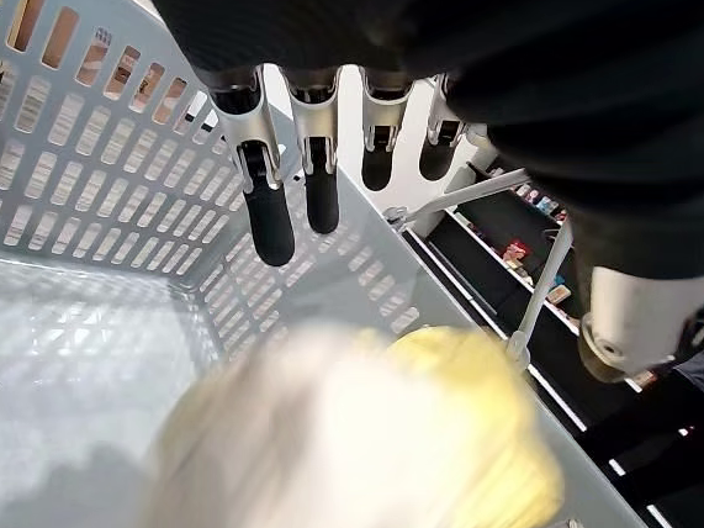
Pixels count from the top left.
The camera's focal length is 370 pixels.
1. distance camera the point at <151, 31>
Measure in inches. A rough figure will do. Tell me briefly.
From the viewpoint of this photo, the point at <151, 31> is 8 inches away.
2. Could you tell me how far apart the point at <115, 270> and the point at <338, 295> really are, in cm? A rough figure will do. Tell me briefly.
Taking depth into account, the point at <115, 270> and the point at <338, 295> are 18 centimetres apart.
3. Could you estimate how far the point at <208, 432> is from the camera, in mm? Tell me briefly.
Seen from the camera, the point at <208, 432> lies at a depth of 112 millimetres.
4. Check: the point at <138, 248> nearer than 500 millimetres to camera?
yes
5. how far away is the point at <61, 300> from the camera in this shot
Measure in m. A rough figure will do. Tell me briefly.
In this image, the depth of the point at <61, 300> is roughly 0.26 metres.
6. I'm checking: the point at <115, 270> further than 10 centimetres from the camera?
yes
